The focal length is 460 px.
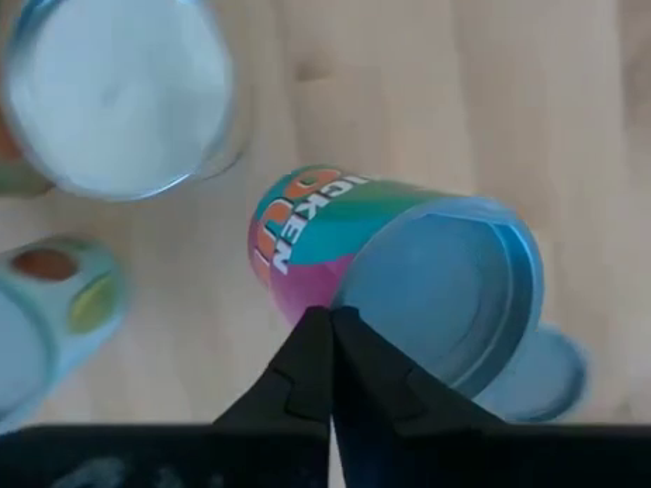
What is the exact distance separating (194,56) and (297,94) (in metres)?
0.142

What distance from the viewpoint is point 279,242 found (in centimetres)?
13.5

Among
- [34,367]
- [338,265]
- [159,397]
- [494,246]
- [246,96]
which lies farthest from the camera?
[159,397]

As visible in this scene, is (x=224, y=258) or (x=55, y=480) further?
(x=224, y=258)

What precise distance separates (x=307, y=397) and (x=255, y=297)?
186 millimetres

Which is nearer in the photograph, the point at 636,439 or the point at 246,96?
the point at 636,439

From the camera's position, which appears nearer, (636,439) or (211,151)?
(636,439)

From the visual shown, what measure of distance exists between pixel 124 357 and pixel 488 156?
0.244 metres

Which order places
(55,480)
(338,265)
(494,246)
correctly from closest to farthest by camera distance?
(55,480)
(338,265)
(494,246)

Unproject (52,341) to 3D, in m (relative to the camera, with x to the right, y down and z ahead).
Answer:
(-0.102, 0.036, 0.162)

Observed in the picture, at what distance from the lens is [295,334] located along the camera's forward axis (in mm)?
85

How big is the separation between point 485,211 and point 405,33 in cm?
18.5

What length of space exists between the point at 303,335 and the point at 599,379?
0.304 metres

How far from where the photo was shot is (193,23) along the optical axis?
0.129 m

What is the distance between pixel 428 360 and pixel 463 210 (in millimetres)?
50

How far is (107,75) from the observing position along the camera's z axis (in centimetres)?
13.2

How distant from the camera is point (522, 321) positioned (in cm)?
13.7

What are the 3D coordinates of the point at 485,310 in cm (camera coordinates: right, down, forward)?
(4.8, 2.0, 14.1)

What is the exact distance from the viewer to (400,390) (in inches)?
2.61

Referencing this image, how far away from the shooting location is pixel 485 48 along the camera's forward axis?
0.271m

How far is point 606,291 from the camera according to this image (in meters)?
0.303

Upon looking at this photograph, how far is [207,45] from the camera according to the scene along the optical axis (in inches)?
5.16

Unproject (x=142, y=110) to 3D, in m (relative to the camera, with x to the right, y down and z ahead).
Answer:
(-0.055, -0.040, 0.134)
